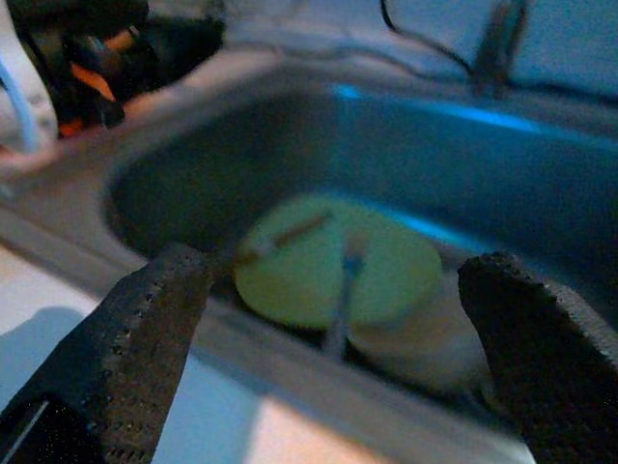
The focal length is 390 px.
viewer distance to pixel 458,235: 46.9cm
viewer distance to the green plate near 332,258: 44.5cm
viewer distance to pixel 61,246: 22.2cm
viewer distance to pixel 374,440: 13.7cm
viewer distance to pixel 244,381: 15.5cm
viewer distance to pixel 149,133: 34.4cm
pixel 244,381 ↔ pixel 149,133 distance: 26.5cm
